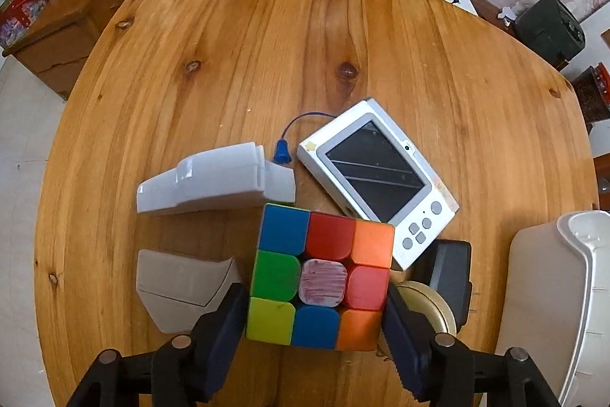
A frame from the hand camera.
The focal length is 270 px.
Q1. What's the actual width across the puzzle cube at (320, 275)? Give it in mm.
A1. 53 mm

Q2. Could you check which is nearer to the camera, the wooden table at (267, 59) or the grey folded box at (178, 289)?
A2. the grey folded box

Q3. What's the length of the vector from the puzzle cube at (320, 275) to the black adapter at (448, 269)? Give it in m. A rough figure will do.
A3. 0.09 m

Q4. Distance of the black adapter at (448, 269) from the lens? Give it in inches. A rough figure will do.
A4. 6 in

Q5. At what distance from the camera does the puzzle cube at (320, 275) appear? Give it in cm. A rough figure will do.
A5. 10 cm

